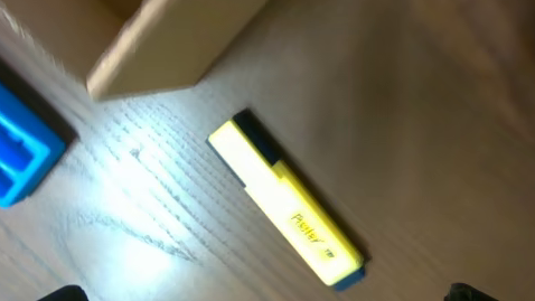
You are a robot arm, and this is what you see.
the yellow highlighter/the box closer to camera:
the box
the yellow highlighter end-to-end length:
11.6 cm
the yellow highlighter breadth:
2.5 cm
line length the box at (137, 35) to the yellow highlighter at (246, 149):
10.2 cm
